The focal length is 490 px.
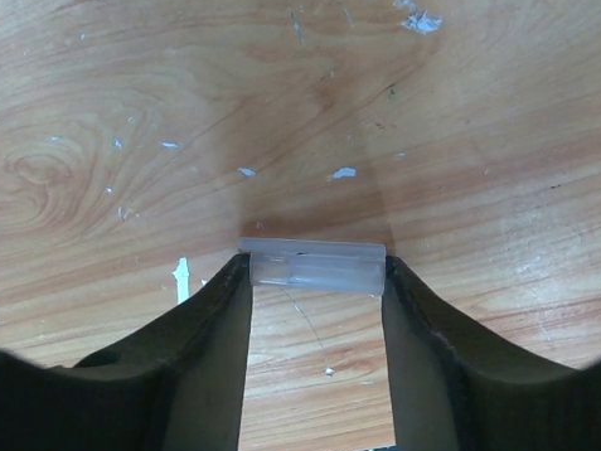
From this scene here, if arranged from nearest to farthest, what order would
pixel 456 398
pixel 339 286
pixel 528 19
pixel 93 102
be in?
pixel 456 398, pixel 528 19, pixel 93 102, pixel 339 286

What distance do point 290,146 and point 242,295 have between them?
0.04 meters

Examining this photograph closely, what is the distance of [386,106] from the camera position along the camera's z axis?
0.12m

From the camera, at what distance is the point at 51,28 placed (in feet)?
0.37

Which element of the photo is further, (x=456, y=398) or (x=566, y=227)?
(x=566, y=227)

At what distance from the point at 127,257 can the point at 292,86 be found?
0.256 ft

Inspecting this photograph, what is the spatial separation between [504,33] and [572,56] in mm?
17

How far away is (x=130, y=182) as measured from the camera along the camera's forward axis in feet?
0.45

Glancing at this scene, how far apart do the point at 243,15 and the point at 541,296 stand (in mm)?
122

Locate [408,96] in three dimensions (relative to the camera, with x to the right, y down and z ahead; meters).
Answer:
(0.026, -0.031, 0.116)

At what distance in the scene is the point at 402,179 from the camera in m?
0.13

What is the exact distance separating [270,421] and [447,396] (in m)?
0.15

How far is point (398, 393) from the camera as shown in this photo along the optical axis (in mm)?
119

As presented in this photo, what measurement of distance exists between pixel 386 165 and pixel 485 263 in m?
0.05

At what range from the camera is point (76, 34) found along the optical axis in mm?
113

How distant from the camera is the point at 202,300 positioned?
0.11m

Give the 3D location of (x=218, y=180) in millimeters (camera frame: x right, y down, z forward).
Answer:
(-22, -12, 135)

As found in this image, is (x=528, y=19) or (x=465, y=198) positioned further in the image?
(x=465, y=198)

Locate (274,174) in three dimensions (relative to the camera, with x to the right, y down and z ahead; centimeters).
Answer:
(-0.7, -1.4, 13.3)

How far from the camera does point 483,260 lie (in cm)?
14.6

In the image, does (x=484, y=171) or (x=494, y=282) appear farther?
(x=494, y=282)

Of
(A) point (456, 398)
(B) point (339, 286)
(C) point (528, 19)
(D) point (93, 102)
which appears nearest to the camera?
(A) point (456, 398)

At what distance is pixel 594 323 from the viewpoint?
159 millimetres
